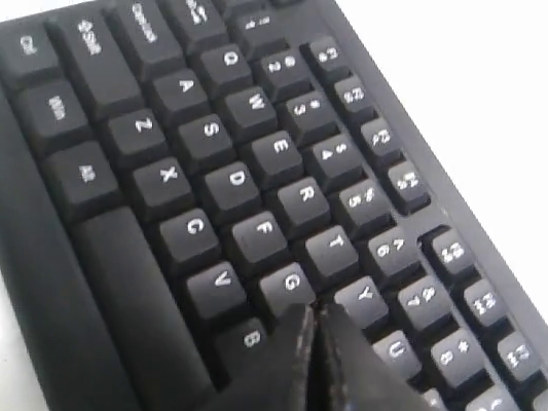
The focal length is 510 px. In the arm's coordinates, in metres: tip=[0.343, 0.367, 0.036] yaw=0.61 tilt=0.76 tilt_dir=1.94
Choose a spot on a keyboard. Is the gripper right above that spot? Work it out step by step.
Keyboard: at (206, 175)
Where the gripper would land: (288, 377)
Error right in the picture ≈ -0.029 m
Error up in the picture ≈ 0.060 m
Picture right, in the arm's axes = (cos(yaw), sin(yaw)) = (cos(0.61), sin(0.61)) = (0.820, 0.573)
Picture up, in the arm's axes = (-sin(yaw), cos(yaw)) = (-0.573, 0.820)
Move = error right × picture right + error up × picture up = -0.029 × (0.820, 0.573) + 0.060 × (-0.573, 0.820) = (-0.058, 0.033) m
New position = tip + move = (0.343, 0.367) + (-0.058, 0.033) = (0.285, 0.400) m
Length of the move = √((-0.058)² + 0.033²) = 0.067 m
Lined up (within 0.02 m)? 0.067 ≥ 0.02, so no
